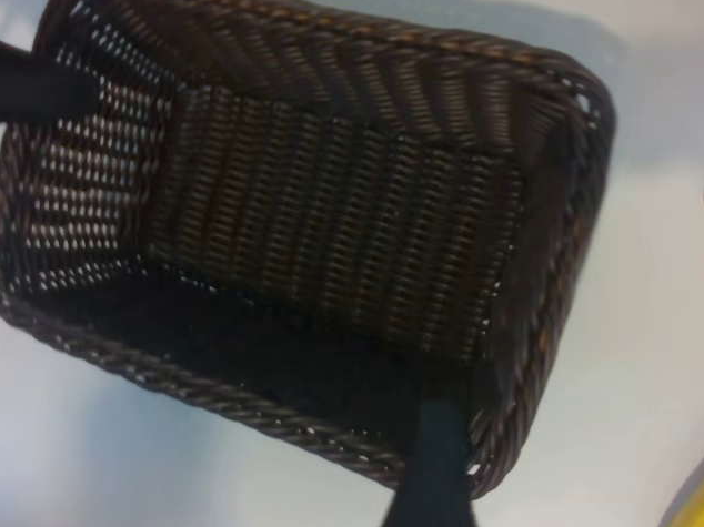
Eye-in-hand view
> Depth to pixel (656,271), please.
33.0 centimetres
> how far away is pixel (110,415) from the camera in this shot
42.6 centimetres
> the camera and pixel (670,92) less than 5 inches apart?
nope
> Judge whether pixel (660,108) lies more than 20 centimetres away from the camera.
yep
